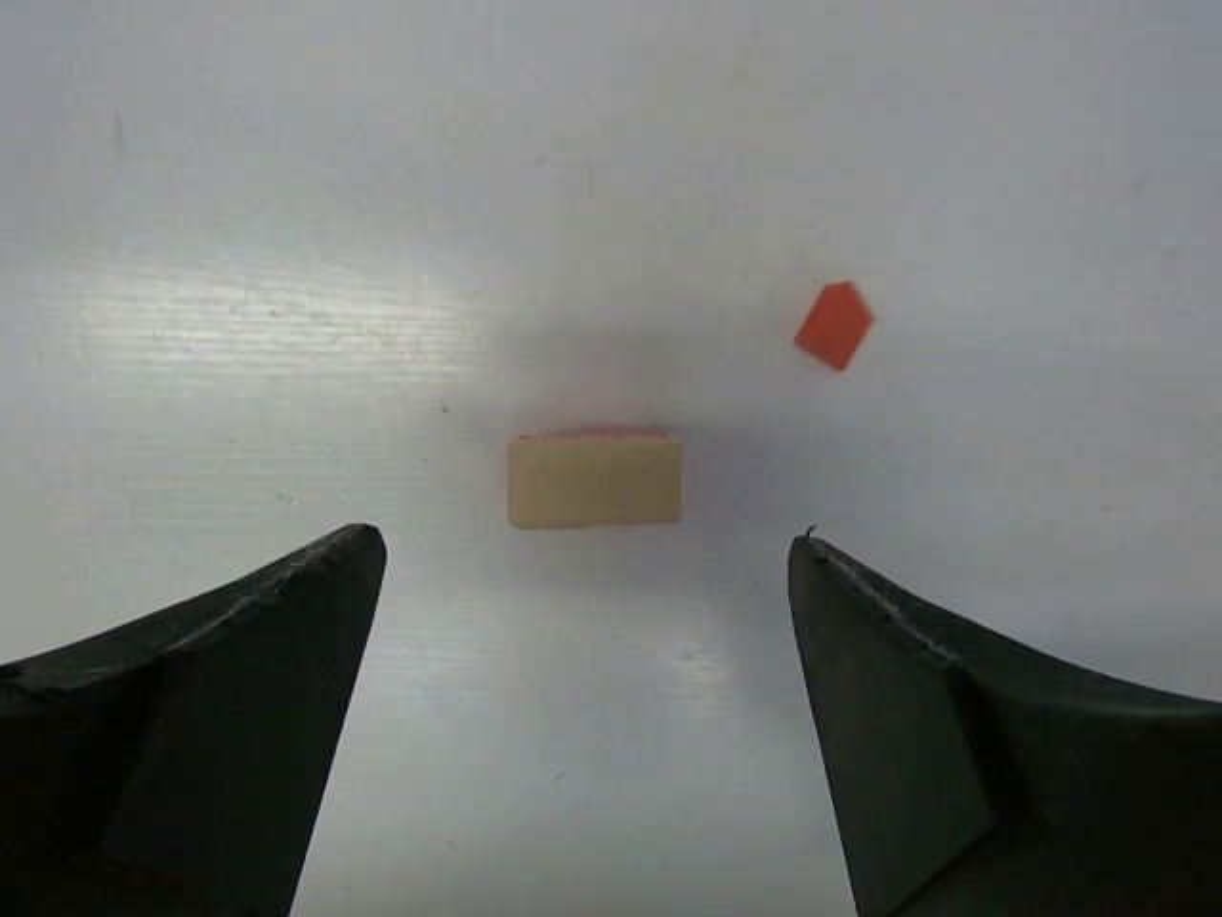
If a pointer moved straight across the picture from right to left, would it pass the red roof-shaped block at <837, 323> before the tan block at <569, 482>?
Yes.
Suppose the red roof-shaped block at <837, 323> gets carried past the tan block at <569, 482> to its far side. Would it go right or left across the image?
Left.
